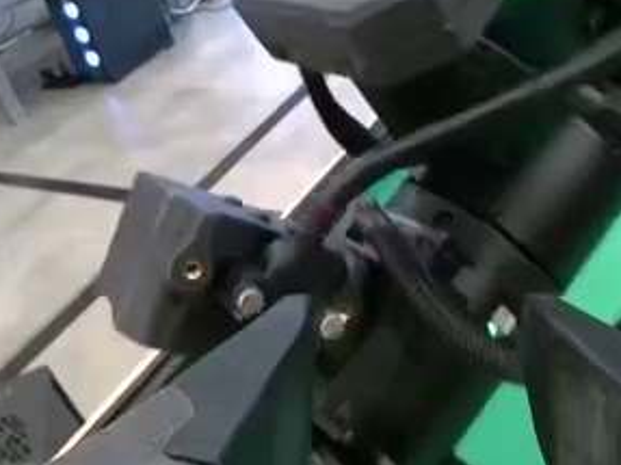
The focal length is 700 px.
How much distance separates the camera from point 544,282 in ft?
0.58

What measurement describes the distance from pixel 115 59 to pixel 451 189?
9.996ft

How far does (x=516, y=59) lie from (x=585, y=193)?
3.9cm

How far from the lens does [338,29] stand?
14.4 cm

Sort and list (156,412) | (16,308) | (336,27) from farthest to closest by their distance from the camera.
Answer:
(16,308)
(336,27)
(156,412)

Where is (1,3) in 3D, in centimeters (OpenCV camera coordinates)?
(-122.8, -91.5, 282.4)

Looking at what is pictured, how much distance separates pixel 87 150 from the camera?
2580 mm

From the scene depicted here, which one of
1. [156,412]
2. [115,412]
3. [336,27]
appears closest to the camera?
[156,412]

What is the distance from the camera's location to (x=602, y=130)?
0.17m

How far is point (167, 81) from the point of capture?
293.5 cm

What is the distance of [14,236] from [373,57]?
2269 millimetres

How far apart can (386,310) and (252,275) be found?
34 mm

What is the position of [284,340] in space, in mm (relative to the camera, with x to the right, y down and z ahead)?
(-3, 13, 89)

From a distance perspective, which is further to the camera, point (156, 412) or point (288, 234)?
point (288, 234)

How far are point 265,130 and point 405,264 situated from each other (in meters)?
2.22

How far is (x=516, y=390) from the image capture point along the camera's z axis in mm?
347

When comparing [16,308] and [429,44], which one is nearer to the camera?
[429,44]

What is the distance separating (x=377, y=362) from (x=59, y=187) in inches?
94.64

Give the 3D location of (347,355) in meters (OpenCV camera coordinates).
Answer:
(0.009, 0.031, 0.176)

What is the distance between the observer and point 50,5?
288.1 cm

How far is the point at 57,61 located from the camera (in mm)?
3225

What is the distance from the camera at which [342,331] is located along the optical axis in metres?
0.17

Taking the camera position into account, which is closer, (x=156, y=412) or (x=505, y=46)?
(x=156, y=412)
